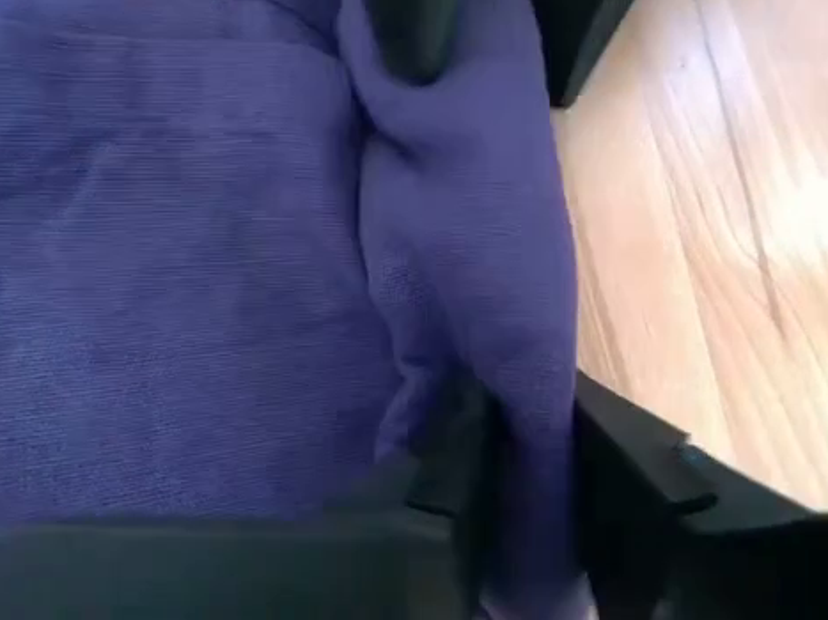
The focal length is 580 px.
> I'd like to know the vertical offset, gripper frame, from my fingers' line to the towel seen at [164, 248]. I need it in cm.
Up 3.0 cm
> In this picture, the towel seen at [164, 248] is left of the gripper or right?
Left
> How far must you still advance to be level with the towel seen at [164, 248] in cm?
About 0.5 cm
